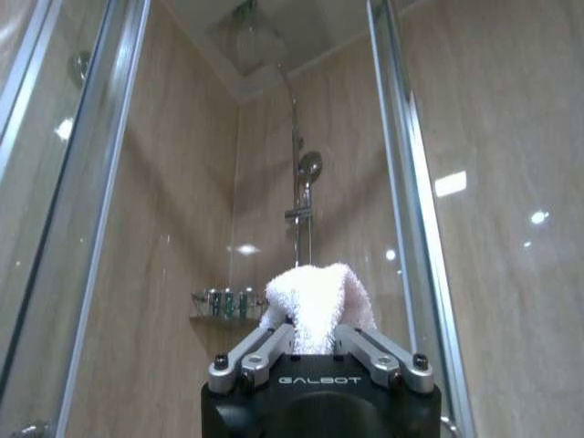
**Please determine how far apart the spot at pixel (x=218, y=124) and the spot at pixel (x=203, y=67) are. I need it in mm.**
Roughly 215 mm in a straight line.

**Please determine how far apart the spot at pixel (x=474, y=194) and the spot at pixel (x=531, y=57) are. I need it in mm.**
Roughly 393 mm in a straight line.

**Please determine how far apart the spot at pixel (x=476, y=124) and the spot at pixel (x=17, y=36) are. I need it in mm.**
Roughly 1353 mm in a straight line.

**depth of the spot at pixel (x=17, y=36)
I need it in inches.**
It's roughly 30.8 in from the lens.

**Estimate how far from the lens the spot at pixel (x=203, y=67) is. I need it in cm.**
Depth: 145.6 cm.

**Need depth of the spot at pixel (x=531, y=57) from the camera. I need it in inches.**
Maybe 38.0 in.

